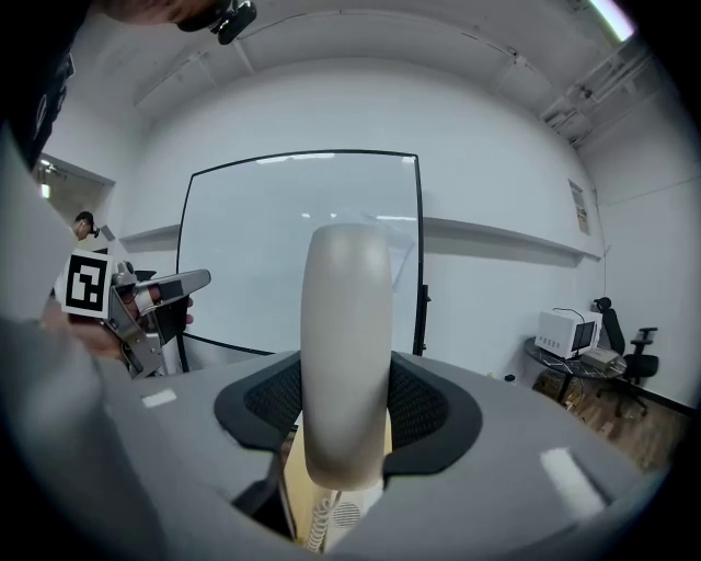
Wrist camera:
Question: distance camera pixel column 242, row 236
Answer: 63.5 centimetres.

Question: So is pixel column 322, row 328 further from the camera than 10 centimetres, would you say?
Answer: No.

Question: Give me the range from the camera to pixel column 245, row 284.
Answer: 63.2 centimetres.

